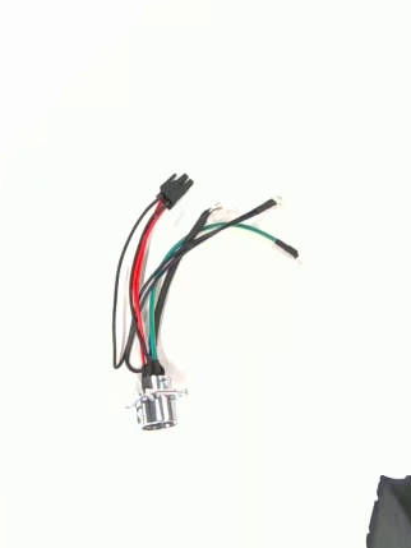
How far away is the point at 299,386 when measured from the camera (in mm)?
347

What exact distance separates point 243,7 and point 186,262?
8.14 inches

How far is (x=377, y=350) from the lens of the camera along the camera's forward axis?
358mm

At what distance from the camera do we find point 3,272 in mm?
334

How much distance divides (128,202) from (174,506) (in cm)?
20.6

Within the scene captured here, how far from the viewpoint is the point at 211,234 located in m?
0.355

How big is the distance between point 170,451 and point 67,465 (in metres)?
0.067

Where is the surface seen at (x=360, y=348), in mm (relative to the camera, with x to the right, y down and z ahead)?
(109, 52, 357)

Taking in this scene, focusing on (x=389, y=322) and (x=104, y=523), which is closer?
(x=104, y=523)

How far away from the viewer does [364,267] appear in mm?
366

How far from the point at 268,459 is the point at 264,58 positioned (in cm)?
29.3

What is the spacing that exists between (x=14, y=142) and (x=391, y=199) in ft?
0.911

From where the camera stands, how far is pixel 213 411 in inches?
13.29

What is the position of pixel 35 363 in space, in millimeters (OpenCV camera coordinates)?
(-113, 59, 327)

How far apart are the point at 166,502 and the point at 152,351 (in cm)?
9.8

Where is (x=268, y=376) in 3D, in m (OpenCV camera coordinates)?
(0.043, 0.070, 0.346)

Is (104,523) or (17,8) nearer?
(104,523)

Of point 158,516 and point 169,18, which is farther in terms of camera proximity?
point 169,18

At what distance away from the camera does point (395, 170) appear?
15.02 inches

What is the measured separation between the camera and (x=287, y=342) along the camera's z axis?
13.81 inches

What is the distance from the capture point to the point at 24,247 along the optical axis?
33.8cm
